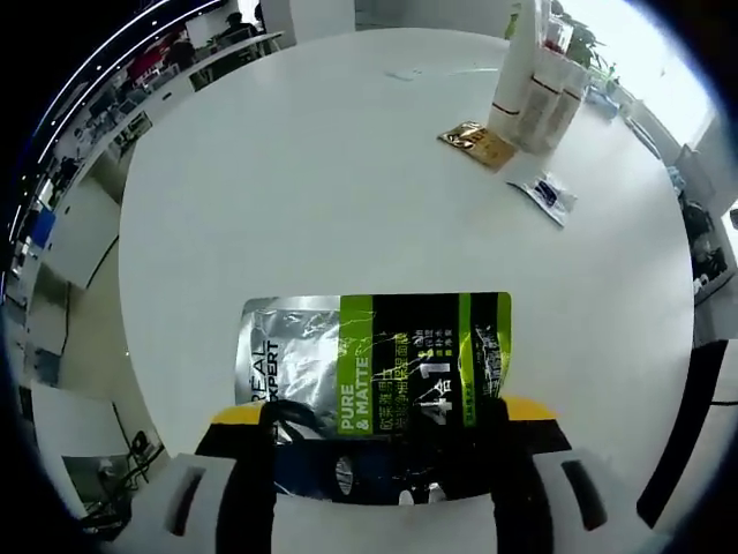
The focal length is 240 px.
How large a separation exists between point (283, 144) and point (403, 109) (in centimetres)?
13.6

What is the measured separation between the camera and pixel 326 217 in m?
0.16

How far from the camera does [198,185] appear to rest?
7.30 inches

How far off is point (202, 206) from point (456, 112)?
11.28 inches

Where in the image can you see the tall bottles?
(532, 85)

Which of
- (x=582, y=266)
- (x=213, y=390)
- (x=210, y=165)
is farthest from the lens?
(x=210, y=165)

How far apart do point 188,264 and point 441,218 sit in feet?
0.66

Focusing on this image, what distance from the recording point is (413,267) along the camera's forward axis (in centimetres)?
14.7

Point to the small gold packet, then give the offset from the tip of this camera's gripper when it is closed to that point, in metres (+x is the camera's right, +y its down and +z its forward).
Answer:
(480, 144), offset (0.098, -0.191, 0.063)

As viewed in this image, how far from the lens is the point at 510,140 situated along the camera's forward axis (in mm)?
187

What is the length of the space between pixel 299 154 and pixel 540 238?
0.22 m

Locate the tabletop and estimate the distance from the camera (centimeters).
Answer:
[323,184], 17.2 centimeters

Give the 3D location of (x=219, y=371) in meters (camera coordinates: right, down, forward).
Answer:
(-0.103, 0.050, 0.126)

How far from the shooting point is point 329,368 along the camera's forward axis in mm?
122

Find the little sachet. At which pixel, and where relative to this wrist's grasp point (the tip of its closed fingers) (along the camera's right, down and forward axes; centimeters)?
[544,195], offset (15.0, -13.7, 4.5)

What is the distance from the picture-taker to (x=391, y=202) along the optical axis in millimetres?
164

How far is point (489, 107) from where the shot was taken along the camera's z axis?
224mm

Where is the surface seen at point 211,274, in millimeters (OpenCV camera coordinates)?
(-125, -14, 149)

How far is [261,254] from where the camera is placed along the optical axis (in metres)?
0.15

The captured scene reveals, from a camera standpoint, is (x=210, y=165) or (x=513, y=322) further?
(x=210, y=165)

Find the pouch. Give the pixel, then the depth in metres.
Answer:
[374,364], 0.121 metres

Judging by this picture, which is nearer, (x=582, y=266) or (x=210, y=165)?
(x=582, y=266)
